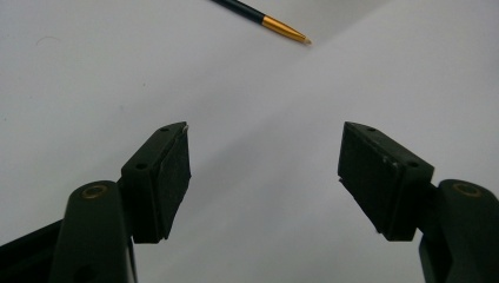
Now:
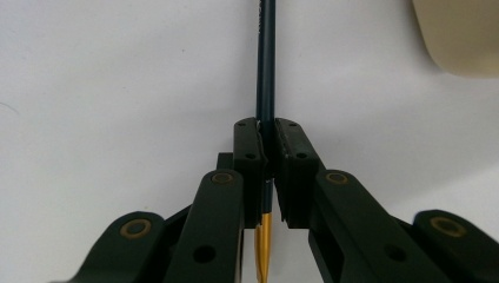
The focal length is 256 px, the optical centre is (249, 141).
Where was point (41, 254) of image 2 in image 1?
[68, 133]
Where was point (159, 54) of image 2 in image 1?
out of view
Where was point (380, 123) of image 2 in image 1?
[277, 13]
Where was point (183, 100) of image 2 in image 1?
[159, 19]
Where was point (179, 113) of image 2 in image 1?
[158, 26]
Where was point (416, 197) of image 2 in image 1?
[315, 51]
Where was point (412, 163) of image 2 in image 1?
[305, 32]
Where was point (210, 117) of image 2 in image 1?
[176, 25]
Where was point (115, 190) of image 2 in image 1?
[121, 78]
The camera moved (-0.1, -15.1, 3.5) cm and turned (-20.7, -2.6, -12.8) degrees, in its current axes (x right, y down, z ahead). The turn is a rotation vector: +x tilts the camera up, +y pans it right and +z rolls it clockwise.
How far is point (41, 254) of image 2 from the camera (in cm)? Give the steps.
Match in image 1: (68, 133)
Lens distortion: small
Corrected for the turn = (68, 133) rotated by (20.7, 2.6, 12.8) degrees = (84, -6)
Disparity in y = -6 - 254 = -260 px
Pixels from centre = -6 - 141 = -147 px
Depth = (focal length * move down - pixels from centre * move ahead) / disparity = (256 * (-15.1) - (-147) * 3.5) / (-260) = (-3865.6 - (-514.5)) / (-260) = -3351.1 / (-260) = 12.9 cm
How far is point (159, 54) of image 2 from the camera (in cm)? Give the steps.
Match in image 1: out of view, so can't triangulate
Depth ≈ 11.3 cm
